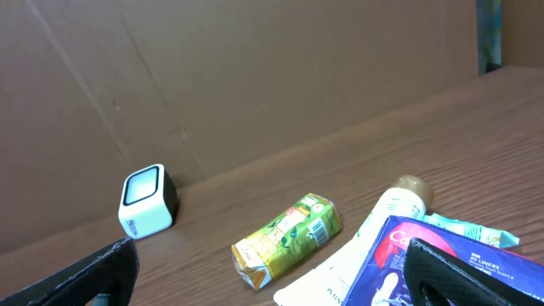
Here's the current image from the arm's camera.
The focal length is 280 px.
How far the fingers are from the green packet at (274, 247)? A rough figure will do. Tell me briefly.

About 24 cm straight-line.

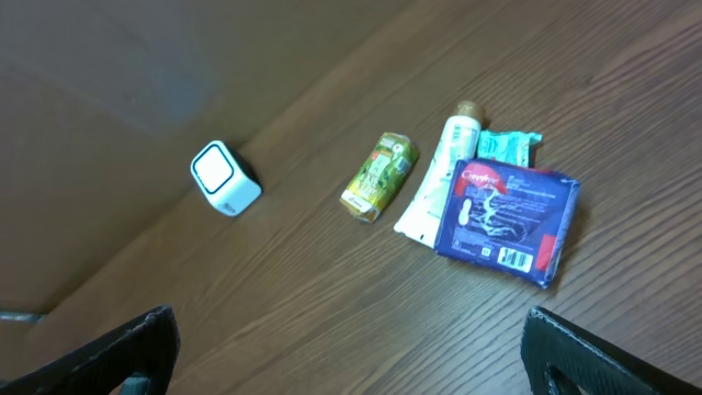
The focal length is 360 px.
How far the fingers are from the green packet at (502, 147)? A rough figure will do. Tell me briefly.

About 43 cm straight-line.

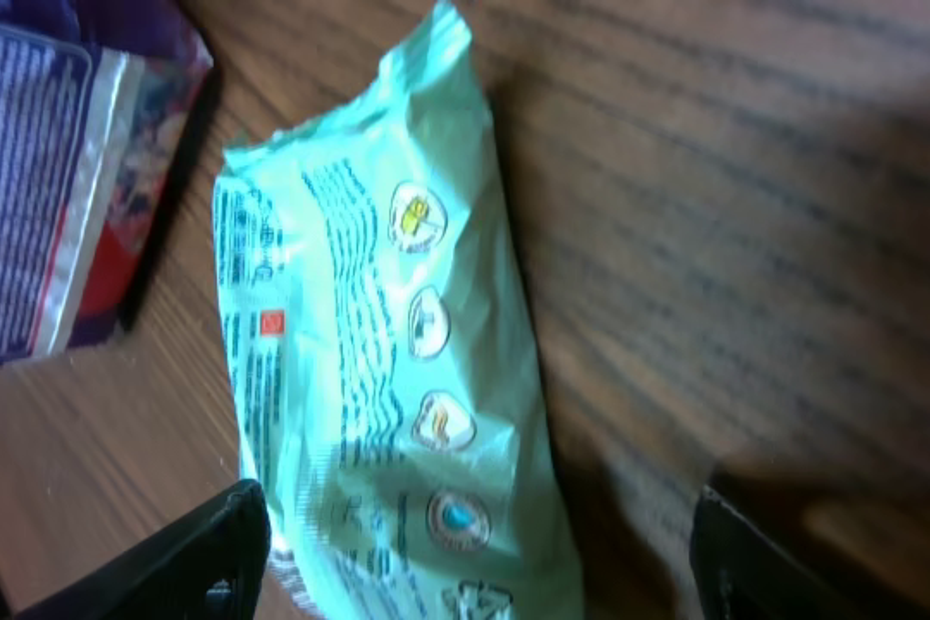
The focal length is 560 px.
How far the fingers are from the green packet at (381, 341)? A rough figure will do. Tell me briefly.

About 3 cm straight-line.

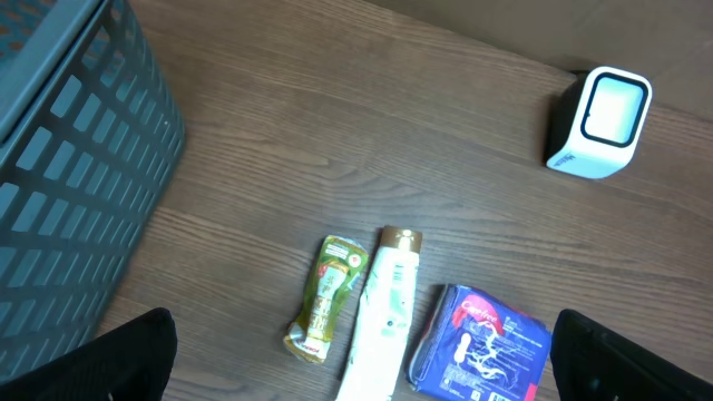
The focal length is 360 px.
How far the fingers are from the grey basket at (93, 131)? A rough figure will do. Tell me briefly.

About 26 cm straight-line.

